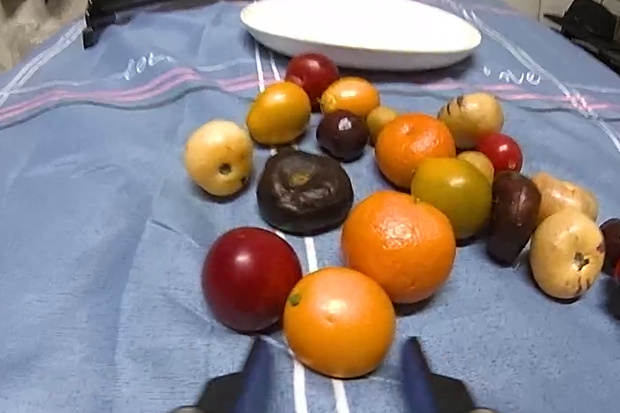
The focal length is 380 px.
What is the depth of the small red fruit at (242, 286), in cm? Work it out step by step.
True span ≈ 3.8 cm
Edge pixels: (223, 324), (271, 232)
Span in pixels = √((271 − 223)² + (324 − 232)²) = 104 px
Distance from the camera = focal length × true span / span in pixels = 380 × 3.8 / 104 = 13.9 cm
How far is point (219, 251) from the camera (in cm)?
13.1
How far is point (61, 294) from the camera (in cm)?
14.5
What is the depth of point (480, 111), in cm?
21.5
